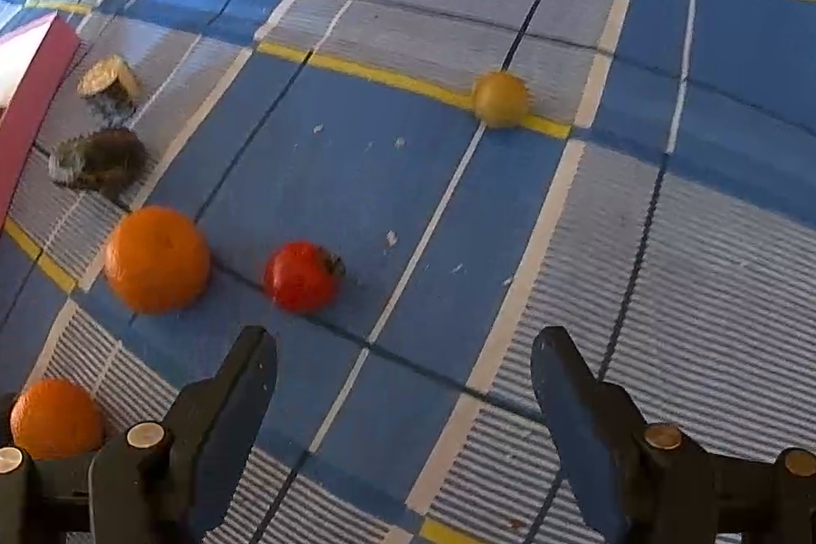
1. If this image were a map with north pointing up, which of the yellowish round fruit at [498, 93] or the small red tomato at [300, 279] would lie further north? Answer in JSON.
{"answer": "the yellowish round fruit"}
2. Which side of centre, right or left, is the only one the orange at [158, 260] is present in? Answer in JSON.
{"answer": "left"}
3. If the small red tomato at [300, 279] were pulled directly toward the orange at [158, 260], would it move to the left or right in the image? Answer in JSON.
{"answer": "left"}
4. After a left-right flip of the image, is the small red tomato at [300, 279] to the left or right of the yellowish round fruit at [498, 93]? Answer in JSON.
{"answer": "right"}
